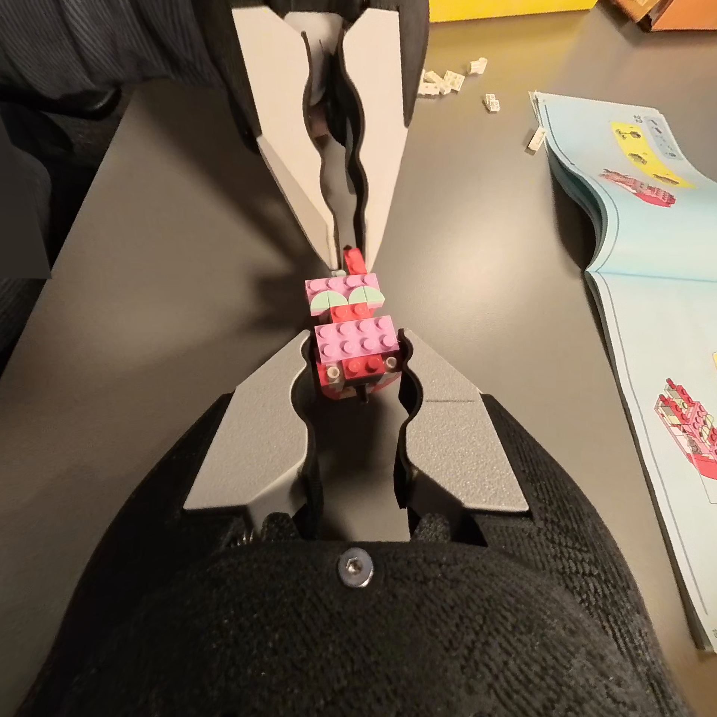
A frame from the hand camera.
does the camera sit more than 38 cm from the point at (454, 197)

No.

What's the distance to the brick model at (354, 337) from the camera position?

12.2 cm.

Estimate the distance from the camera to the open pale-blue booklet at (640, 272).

19.9 cm.

